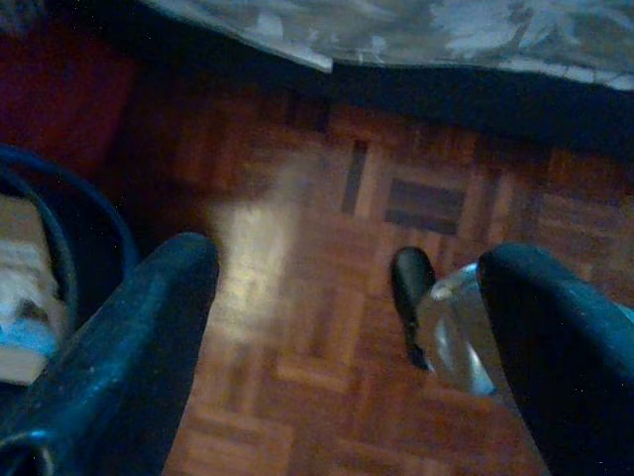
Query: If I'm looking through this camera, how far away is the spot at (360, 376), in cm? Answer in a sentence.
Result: The range from the camera to the spot at (360, 376) is 66.5 centimetres.
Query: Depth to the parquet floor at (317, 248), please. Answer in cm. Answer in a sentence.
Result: The range from the camera to the parquet floor at (317, 248) is 66.4 centimetres.
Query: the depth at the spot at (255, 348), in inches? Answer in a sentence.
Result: The spot at (255, 348) appears at a camera distance of 26.5 inches.
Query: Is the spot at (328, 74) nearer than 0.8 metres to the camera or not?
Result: Yes
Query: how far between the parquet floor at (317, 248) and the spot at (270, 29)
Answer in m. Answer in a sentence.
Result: The parquet floor at (317, 248) and the spot at (270, 29) sit about 0.356 metres from each other.
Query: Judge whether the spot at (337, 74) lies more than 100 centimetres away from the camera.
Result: No
